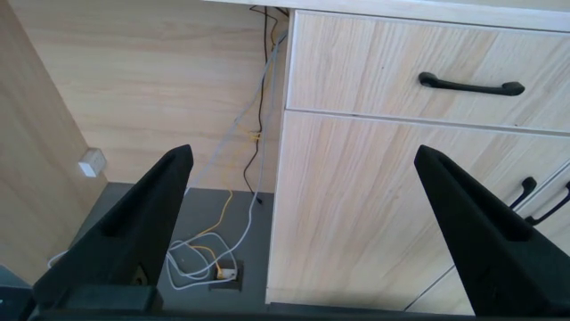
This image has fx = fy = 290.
Using depth, how far is the spot at pixel (471, 57) from the spot at pixel (347, 25)? Reply in plain English.
=> The distance separating the spot at pixel (471, 57) and the spot at pixel (347, 25) is roughly 14.1 centimetres.
does the spot at pixel (256, 38) sit further than 100 centimetres away from the lens
Return a boolean.
=> False
What's the distance from my viewpoint to the spot at pixel (215, 272)? Reply in plain English.
=> Looking through the camera, the spot at pixel (215, 272) is about 105.6 centimetres away.
How far is the spot at pixel (517, 120) to the spot at pixel (302, 263)? Reply in plain English.
=> The straight-line distance between the spot at pixel (517, 120) and the spot at pixel (302, 263) is 49.9 centimetres.
From this vantage point, how far off is the spot at pixel (347, 25)? Reply in plain English.
=> The camera is separated from the spot at pixel (347, 25) by 30.8 centimetres.
Work out whether the spot at pixel (517, 120) or the spot at pixel (302, 263) is the more distant one. Reply in plain English.
=> Ranking the spot at pixel (517, 120) and the spot at pixel (302, 263) by depth, the farther comes out as the spot at pixel (302, 263).
Which is closer: the spot at pixel (220, 168), the spot at pixel (471, 57)? Reply in plain English.
=> From the camera's viewpoint, the closer of the spot at pixel (220, 168) and the spot at pixel (471, 57) is the spot at pixel (471, 57).
